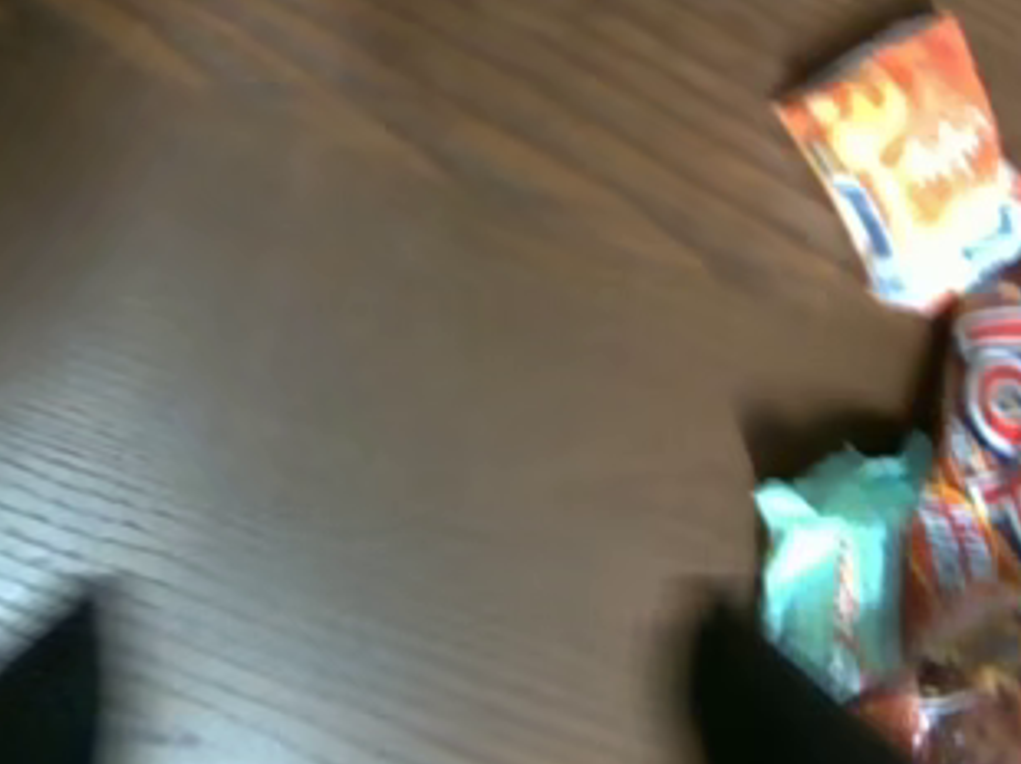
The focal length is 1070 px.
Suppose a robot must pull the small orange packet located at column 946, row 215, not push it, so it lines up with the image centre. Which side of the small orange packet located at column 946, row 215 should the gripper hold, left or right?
Left.
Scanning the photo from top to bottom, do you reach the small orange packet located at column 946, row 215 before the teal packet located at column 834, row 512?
Yes.
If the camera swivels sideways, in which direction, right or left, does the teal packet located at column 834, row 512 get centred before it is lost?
Right.
